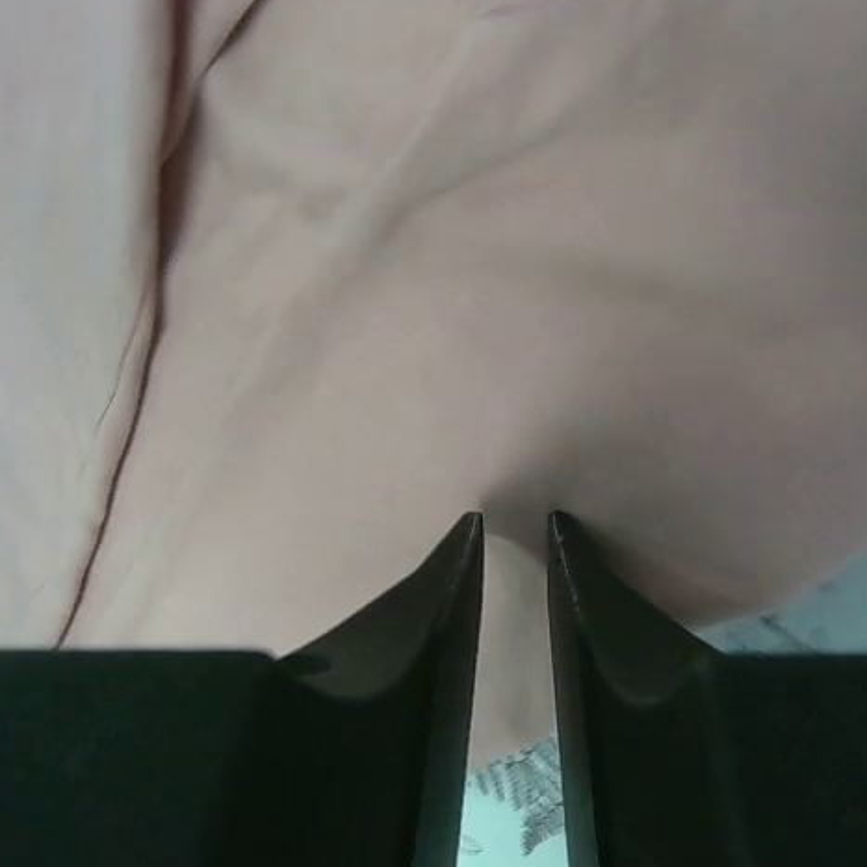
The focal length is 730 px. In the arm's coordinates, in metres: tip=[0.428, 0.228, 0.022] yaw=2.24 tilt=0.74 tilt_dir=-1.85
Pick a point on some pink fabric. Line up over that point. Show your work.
Pink fabric: pixel (724, 268)
Spot straight below the gripper: (525, 518)
Error right in the image: about 0.038 m
Error up in the image: about 0.053 m
Image right, in the arm's axes = (cos(yaw), sin(yaw)) = (cos(2.24), sin(2.24)) = (-0.620, 0.784)
Image up, in the arm's axes = (-sin(yaw), cos(yaw)) = (-0.784, -0.620)
Move = error right * image right + error up * image up = 0.038 * (-0.620, 0.784) + 0.053 * (-0.784, -0.620) = (-0.065, -0.003) m
Goal = tip + move = (0.428, 0.228) + (-0.065, -0.003) = (0.363, 0.225) m
Distance to move = sqrt((-0.065)^2 + (-0.003)^2) = 0.065 m
Lined up already (within 0.02 m)? 0.065 >= 0.02, so no
